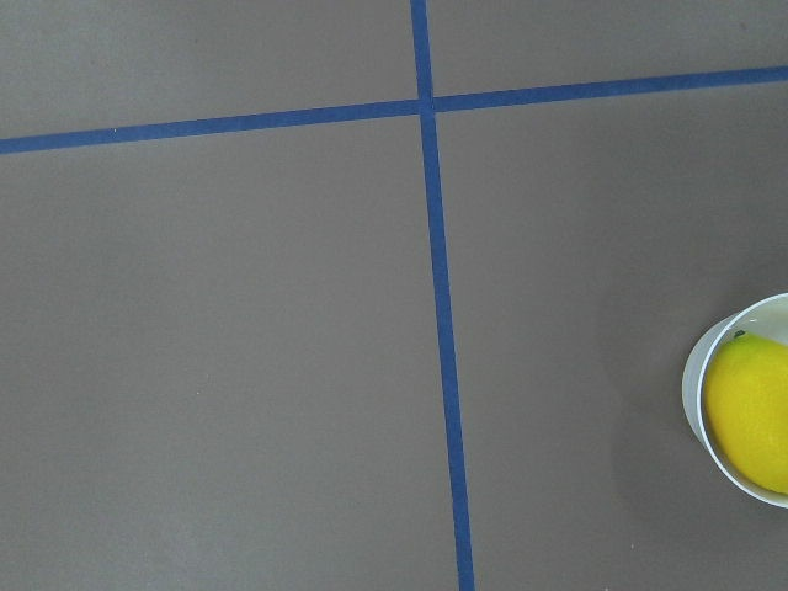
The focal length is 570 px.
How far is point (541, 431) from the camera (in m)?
0.371
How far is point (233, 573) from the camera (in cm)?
37.8
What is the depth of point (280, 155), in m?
0.380
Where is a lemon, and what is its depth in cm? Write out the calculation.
Pixel: (745, 387)
Edge pixels: (746, 333), (746, 477)
Size in pixels = 477 - 333 = 144 px
Actual size ≈ 8.6 cm
Distance = focal length * actual size / size in pixels = 570 * 8.6 / 144 = 34.0 cm
